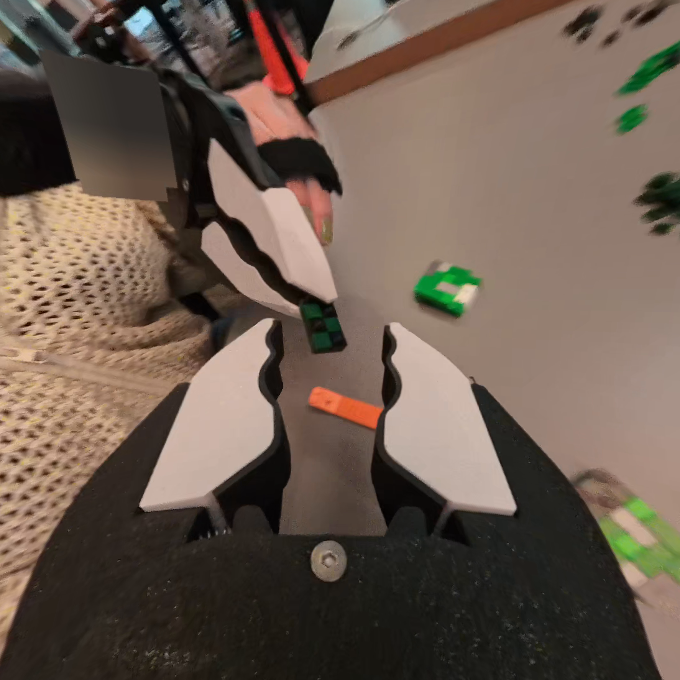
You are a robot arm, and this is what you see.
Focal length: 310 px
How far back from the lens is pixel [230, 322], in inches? 14.2
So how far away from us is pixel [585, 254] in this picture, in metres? 0.229
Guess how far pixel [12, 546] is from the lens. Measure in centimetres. 16.8
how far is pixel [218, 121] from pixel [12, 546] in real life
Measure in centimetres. 25.5
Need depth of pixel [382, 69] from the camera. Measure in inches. 17.3
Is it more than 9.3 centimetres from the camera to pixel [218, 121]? Yes.
